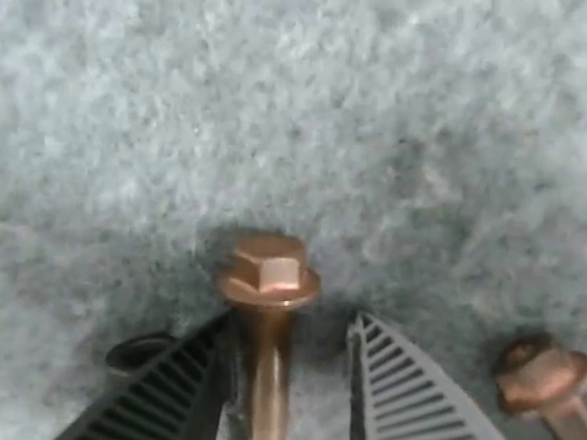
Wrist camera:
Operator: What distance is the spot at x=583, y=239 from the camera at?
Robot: About 0.116 m.
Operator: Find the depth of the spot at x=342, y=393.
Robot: The camera is 0.123 m from the spot at x=342, y=393.
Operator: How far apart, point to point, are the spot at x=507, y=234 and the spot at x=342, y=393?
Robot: I'd say 0.049 m.
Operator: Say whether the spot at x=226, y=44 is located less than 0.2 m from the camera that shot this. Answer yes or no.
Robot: Yes
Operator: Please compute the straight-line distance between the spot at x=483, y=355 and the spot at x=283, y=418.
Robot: Close to 0.046 m.
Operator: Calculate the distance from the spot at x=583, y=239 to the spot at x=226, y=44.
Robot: Approximately 0.082 m.
